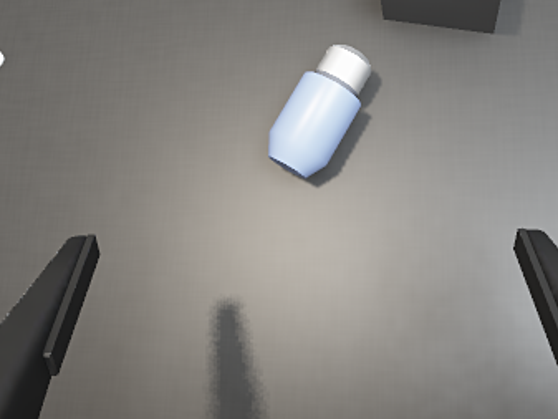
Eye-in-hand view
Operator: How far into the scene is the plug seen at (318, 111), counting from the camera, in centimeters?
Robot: 20.6 cm.
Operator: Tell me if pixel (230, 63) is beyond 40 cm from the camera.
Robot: No.
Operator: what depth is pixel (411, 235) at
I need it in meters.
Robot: 0.214 m.
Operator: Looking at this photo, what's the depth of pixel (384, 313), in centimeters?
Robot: 21.2 cm.
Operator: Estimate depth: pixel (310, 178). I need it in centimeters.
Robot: 22.5 cm.
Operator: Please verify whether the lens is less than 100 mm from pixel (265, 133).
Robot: No.
